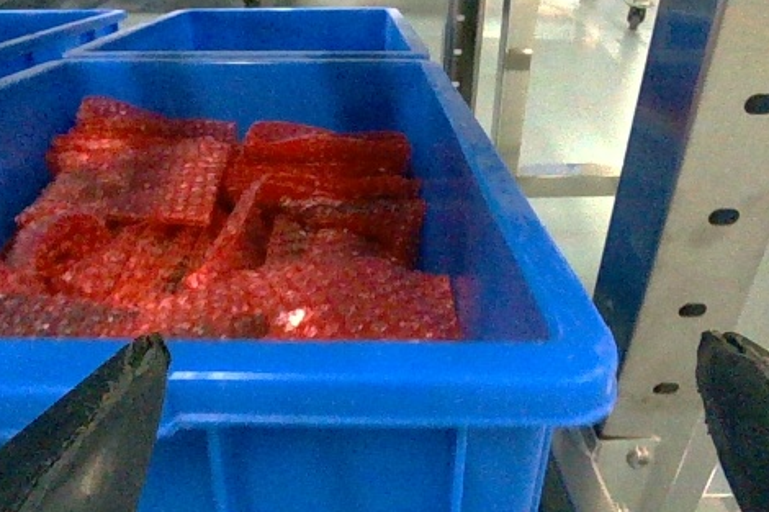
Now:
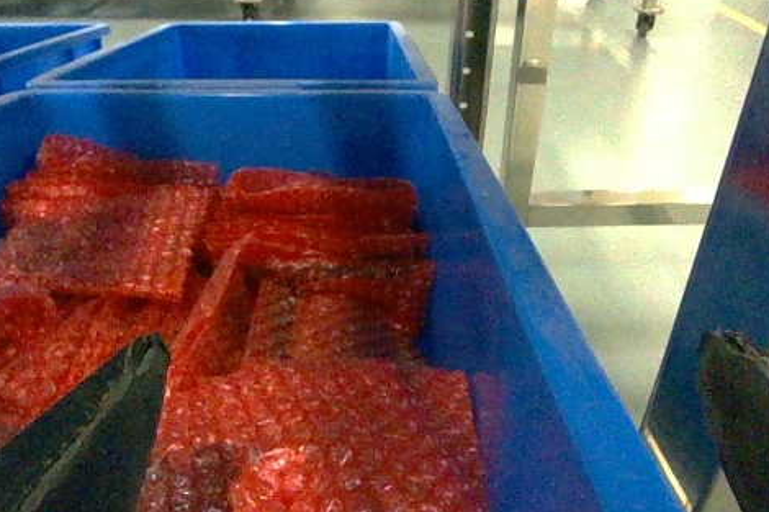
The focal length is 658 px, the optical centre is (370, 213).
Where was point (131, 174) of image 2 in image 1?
[160, 130]
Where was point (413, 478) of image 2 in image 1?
[403, 323]
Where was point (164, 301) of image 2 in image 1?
[195, 227]
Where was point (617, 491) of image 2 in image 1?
[537, 275]
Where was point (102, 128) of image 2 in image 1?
[132, 91]
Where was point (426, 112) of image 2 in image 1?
[419, 77]
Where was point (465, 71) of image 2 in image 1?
[456, 52]
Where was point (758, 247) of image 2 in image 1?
[659, 139]
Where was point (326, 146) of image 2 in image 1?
[330, 109]
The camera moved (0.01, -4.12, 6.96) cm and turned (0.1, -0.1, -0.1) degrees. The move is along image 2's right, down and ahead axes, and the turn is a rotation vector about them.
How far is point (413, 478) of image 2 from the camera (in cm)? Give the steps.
Same point in image 1: (403, 323)
Lens distortion: small
Without the rotation = (403, 323) rotated by (-0.1, 0.1, 0.1) degrees = (404, 324)
Disparity in y = 324 - 478 = -154 px
Pixels from centre = 324 - 213 = 111 px
Depth = (focal length · move down - pixels from centre · move ahead) / disparity = (658 · (-4.12) - 111 · 6.96) / (-154) = (-2710.96 - 772.56) / (-154) = -3483.52 / (-154) = 22.6 cm
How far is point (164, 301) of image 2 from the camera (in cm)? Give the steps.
Same point in image 1: (195, 227)
Lens distortion: small
Without the rotation = (195, 227) rotated by (-0.1, 0.1, 0.1) degrees = (196, 228)
Disparity in y = 228 - 301 = -73 px
Pixels from centre = 228 - 213 = 15 px
Depth = (focal length · move down - pixels from centre · move ahead) / disparity = (658 · (-4.12) - 15 · 6.96) / (-73) = (-2710.96 - 104.4) / (-73) = -2815.36 / (-73) = 38.6 cm
